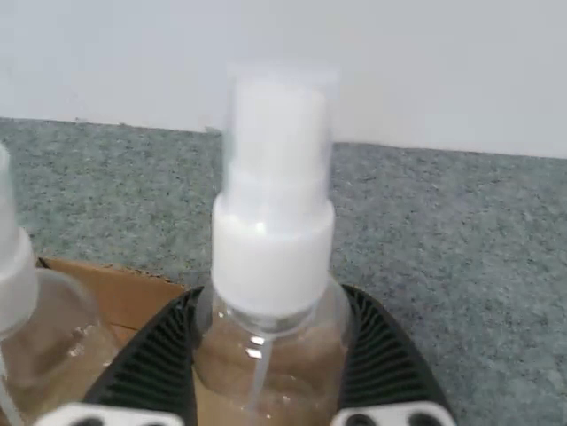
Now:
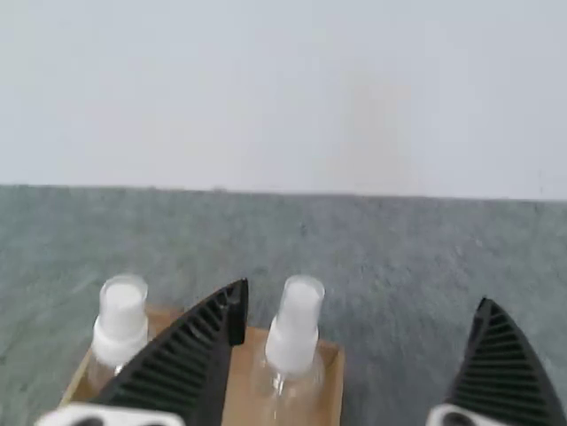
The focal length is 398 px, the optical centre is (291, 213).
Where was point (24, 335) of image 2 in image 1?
out of view
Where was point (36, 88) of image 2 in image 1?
out of view
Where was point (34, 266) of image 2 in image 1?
out of view
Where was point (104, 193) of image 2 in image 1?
[61, 128]
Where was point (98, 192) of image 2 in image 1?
[53, 126]
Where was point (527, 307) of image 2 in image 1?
out of view
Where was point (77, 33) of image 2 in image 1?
out of view
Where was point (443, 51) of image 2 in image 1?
out of view
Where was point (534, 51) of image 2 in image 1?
out of view
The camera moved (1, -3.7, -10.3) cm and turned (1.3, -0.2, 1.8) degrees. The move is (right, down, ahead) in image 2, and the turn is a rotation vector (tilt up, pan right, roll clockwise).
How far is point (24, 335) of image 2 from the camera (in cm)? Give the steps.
Match in image 1: out of view, so can't triangulate
Depth ≈ 34.1 cm
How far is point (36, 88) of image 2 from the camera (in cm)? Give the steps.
Match in image 1: out of view, so can't triangulate
Depth ≈ 39.8 cm
